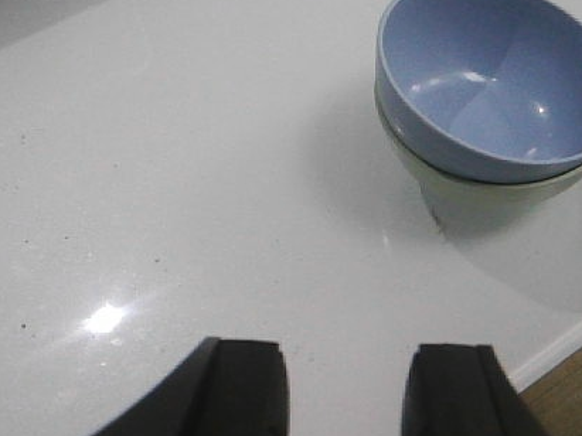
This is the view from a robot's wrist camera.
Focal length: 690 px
The camera sees the point at [262, 183] at a depth of 42.2 cm.
The distance of the point at [305, 411] from the point at [307, 316] is about 5.1 cm.
Seen from the camera, the point at [371, 188] lies at a depth of 40.9 cm.
